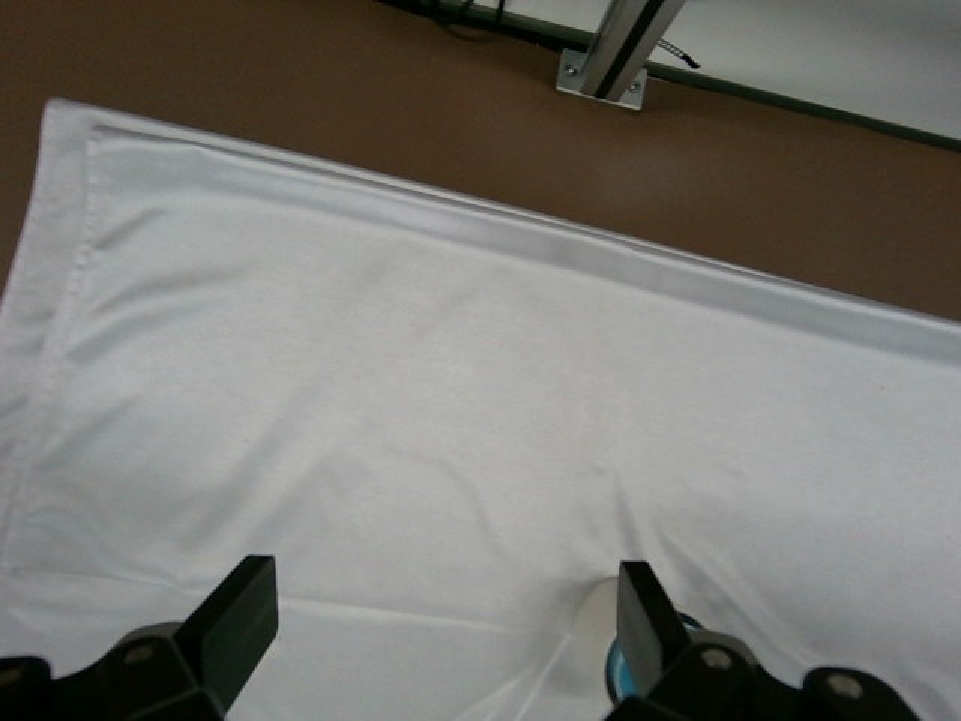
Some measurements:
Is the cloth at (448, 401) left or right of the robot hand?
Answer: left
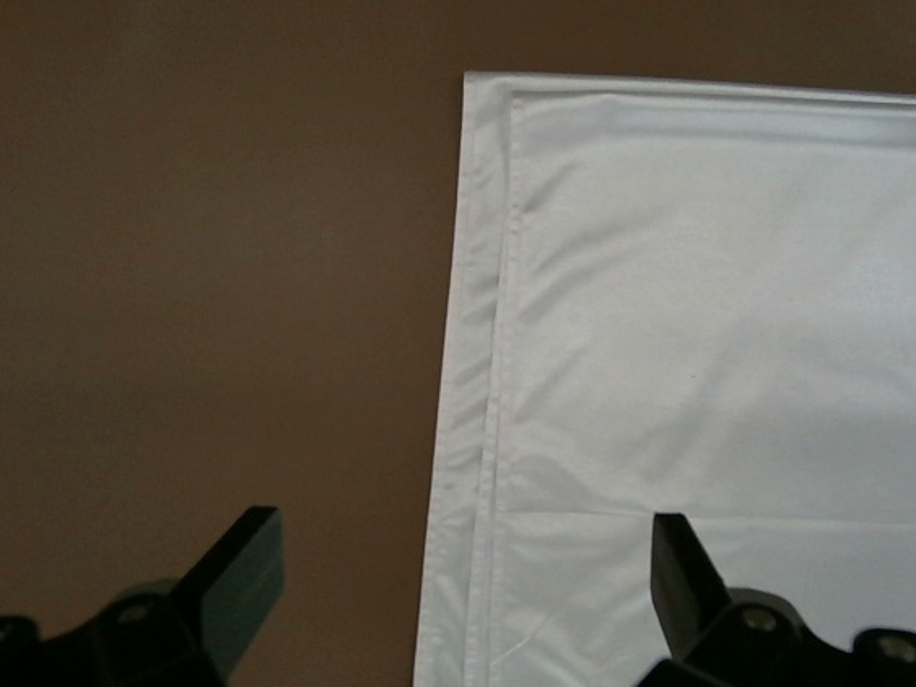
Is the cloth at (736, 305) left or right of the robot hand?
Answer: right
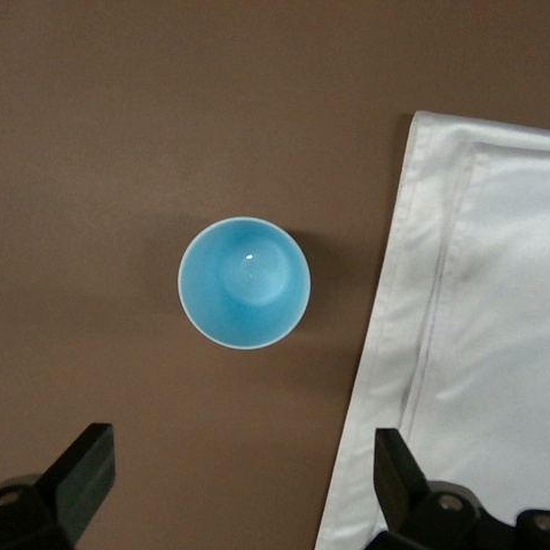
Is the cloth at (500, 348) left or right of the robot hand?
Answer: right
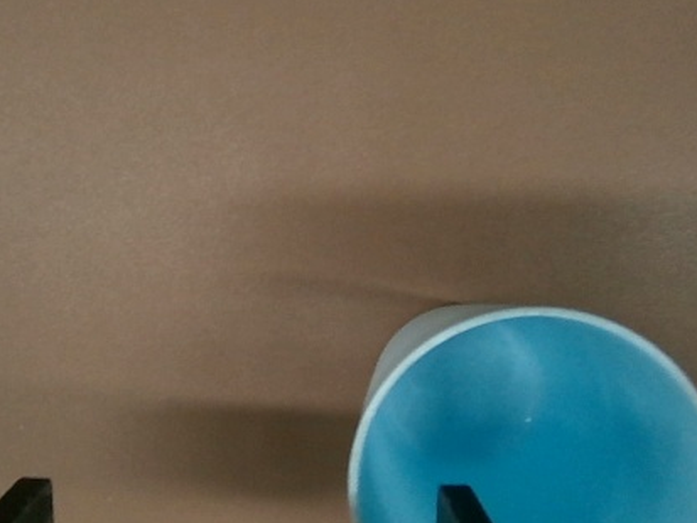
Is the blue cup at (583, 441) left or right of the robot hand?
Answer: right
